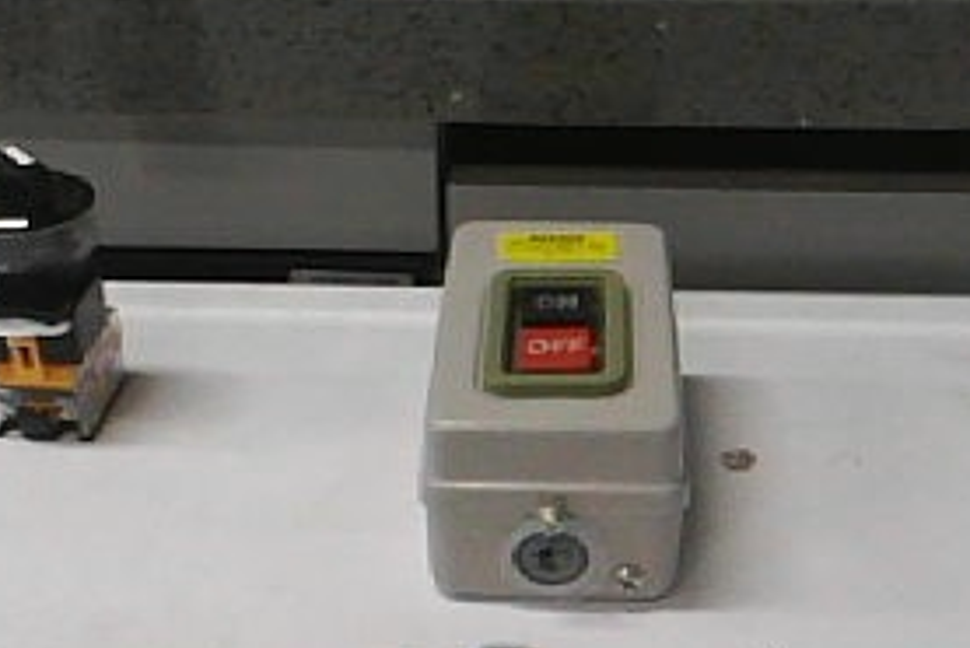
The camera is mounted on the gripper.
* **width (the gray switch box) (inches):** 2
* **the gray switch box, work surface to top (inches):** 2
